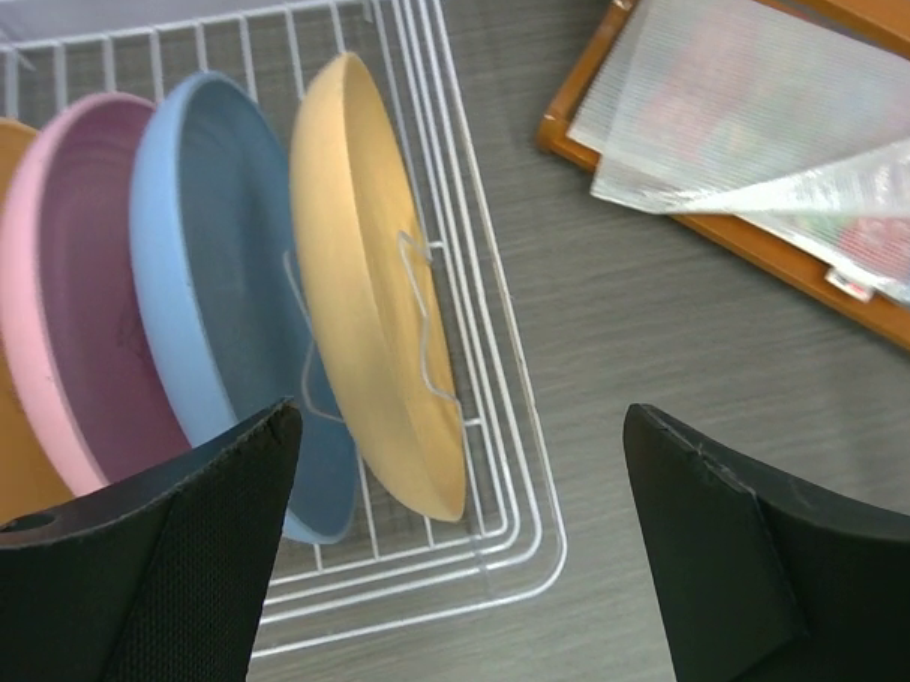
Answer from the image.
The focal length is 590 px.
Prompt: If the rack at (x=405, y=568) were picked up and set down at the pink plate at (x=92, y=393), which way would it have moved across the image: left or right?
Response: left

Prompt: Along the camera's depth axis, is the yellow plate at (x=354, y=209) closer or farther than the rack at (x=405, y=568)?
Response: closer

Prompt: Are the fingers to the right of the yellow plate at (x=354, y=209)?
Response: yes

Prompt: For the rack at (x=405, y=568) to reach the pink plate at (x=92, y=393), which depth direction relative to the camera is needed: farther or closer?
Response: closer

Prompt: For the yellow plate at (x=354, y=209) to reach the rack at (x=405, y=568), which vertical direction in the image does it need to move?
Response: down

